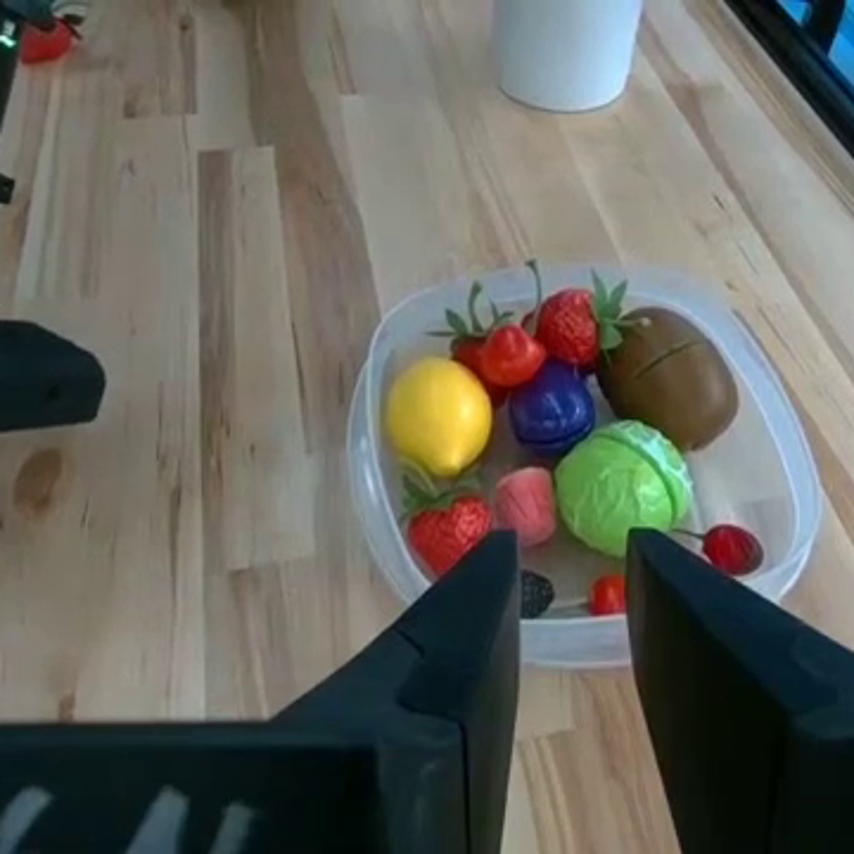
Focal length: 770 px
How wide do my fingers need to spread to hold the yellow lemon in cm? A rough figure will do. Don't use digits.
=> four centimetres
